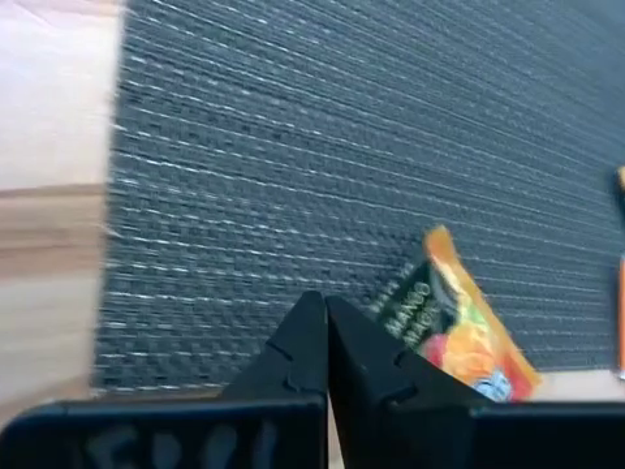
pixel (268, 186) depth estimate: 0.126 m.
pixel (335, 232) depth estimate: 0.134 m.
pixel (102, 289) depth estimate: 0.095 m.
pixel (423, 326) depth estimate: 0.137 m.
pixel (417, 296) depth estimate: 0.140 m.
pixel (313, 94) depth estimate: 0.145 m.
